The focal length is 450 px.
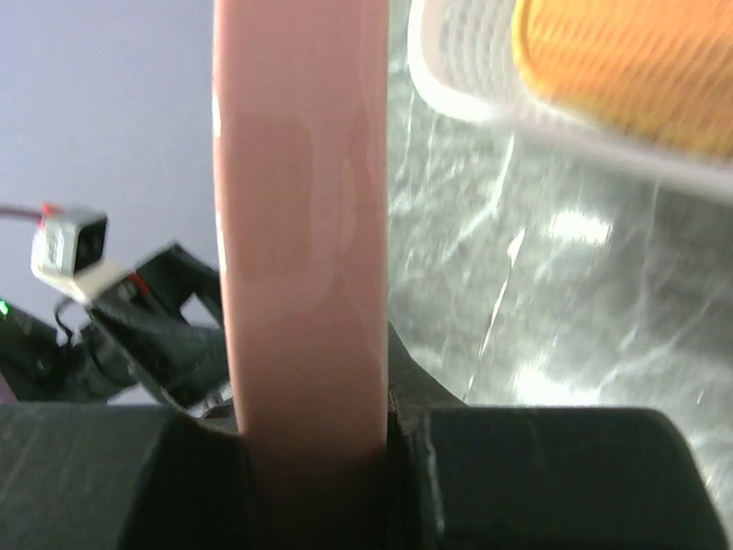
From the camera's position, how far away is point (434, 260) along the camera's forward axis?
38.6cm

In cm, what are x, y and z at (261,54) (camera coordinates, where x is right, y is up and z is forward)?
(-1.4, 2.7, 5.5)

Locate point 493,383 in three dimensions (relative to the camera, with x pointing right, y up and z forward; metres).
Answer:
(0.085, -0.080, 0.324)

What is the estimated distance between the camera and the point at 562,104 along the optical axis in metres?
0.245

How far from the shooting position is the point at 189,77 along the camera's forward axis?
0.652 m

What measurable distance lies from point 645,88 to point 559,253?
10.9cm

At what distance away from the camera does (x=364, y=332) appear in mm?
63

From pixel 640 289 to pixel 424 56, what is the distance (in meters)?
0.194

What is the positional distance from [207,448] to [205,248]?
74.3cm

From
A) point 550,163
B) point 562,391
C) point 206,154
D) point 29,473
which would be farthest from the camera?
point 206,154

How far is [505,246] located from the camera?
32.7cm

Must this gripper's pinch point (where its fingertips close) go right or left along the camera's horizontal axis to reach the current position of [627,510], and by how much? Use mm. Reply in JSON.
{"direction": "right", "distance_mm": 22}

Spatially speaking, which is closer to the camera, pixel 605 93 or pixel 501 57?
pixel 605 93

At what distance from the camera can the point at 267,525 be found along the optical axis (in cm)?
6.2

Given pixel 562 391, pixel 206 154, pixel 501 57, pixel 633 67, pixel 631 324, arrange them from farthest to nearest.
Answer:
pixel 206 154, pixel 501 57, pixel 562 391, pixel 631 324, pixel 633 67

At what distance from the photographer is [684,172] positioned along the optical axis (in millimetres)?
160

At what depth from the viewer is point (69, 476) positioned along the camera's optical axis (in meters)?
0.031

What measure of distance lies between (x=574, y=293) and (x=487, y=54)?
178 millimetres

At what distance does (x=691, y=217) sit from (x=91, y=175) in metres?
0.696

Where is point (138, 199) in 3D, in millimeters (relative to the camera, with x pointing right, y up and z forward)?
(-353, 108, 664)

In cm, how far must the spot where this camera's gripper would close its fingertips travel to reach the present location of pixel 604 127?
17.1

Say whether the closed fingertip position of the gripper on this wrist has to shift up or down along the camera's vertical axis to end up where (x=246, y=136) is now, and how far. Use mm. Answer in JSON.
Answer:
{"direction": "up", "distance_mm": 35}

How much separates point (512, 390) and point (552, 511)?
0.301m

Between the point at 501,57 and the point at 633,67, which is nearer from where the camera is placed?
the point at 633,67

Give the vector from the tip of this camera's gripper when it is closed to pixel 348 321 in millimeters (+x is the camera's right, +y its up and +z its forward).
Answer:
(2, 12, -87)

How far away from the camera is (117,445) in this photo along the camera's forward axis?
0.032 metres

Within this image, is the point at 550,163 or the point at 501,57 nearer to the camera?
the point at 550,163
